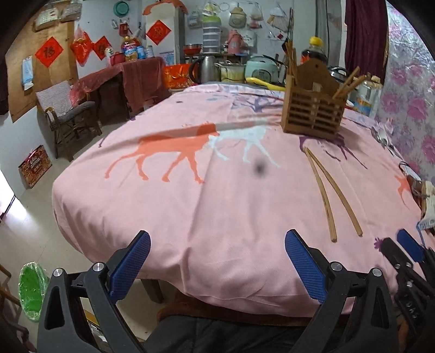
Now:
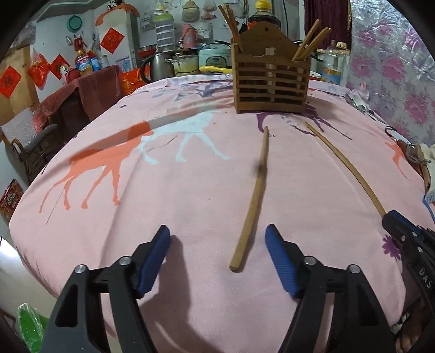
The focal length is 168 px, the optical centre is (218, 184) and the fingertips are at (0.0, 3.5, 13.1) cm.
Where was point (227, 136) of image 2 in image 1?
[278, 150]
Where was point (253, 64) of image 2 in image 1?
[303, 96]
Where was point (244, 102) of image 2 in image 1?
[291, 125]
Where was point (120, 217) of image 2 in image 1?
[206, 193]
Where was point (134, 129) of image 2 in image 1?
[203, 127]
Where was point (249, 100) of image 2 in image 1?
[295, 124]
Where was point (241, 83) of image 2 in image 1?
[291, 109]
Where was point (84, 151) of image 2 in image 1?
[155, 135]
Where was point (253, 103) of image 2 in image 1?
[297, 126]
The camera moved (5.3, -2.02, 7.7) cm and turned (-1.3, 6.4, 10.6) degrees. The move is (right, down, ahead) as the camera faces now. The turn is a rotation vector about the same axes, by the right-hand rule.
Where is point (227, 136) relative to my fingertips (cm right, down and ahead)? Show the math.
Match in image 1: (278, 150)
Lens distortion: too large to triangulate
Depth ≈ 22.8 cm
Right of the camera ≈ 1.2 cm
Down from the camera ≈ -6.7 cm
From the fingertips = (right, down, depth) − fingertips = (1.2, -6.7, 22.8) − (0.0, 3.5, 13.1) = (1.2, -10.2, 9.7) cm
If I closed now, would that point be between the fingertips? no
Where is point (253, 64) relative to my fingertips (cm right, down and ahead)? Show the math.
Match in image 1: (303, 96)
Lens distortion: large, but it mostly cancels out here
With the camera's turn undone = (303, 96) rotated by (1.3, -6.4, -10.6) degrees = (265, 83)
Shift in y = 83 − 64 = 19 px
Pixels from centre = 83 − 184 = -101 px
Depth = (focal length × move down − pixels from centre × move ahead) ÷ shift = (168 × (-2.02) − (-101) × 7.7) ÷ 19 = (-339.36 − (-777.7)) ÷ 19 = 438.34 ÷ 19 = 23.1 cm
Right of the camera ≈ 6.1 cm
Down from the camera ≈ -20.9 cm
From the fingertips = (right, down, depth) − fingertips = (6.1, -20.9, 23.1) − (0.0, 3.5, 13.1) = (6.1, -24.4, 10.0) cm
If I closed now, would that point be between the fingertips? no
